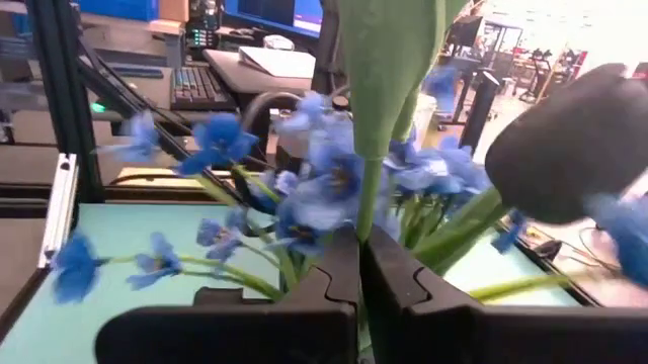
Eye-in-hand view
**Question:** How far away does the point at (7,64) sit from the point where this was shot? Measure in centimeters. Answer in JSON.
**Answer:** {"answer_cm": 210.0}

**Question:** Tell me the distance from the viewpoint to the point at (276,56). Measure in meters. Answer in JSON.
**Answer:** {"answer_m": 1.124}

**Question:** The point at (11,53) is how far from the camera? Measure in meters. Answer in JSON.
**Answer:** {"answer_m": 2.083}

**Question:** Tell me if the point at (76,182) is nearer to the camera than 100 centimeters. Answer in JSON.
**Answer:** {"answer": true}

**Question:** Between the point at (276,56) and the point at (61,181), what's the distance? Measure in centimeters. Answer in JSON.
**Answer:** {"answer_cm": 83.7}

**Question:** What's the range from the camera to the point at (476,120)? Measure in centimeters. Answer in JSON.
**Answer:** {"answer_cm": 232.1}

